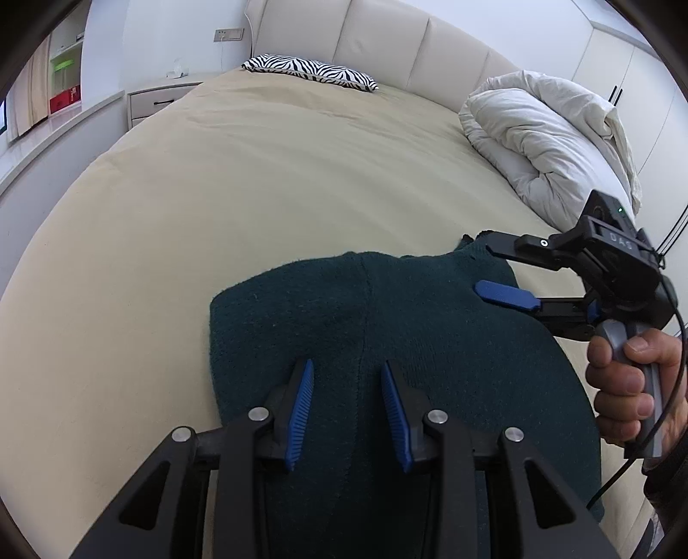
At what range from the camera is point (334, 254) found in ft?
0.631

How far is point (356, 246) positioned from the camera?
20.5 centimetres

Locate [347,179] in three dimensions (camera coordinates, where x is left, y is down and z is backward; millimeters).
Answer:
(-4, -131, -272)

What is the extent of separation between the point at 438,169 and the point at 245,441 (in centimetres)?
46.2

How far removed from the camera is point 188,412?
10.2 cm

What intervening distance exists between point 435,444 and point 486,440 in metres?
0.020

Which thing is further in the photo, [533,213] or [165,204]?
[533,213]

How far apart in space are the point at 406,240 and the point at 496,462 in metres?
0.197

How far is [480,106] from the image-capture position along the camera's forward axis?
0.526 meters

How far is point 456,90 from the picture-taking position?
3.673 ft

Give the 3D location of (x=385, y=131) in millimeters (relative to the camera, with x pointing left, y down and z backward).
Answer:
(-86, -340, -458)

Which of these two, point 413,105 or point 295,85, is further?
point 413,105

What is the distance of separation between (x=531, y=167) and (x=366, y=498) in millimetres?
754

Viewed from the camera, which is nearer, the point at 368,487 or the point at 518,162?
the point at 368,487

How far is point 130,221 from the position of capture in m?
0.158

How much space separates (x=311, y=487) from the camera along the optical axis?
9.5 cm

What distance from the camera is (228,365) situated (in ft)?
0.389

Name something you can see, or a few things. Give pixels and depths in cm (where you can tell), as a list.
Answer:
- zebra-print pillow [310,71]: 81.6 cm
- nightstand [158,100]
- padded headboard [387,38]
- bunched white duvet [542,137]: 39.6 cm
- dark green knit garment [387,310]: 16.1 cm
- beige bed sheet [214,193]: 20.1 cm
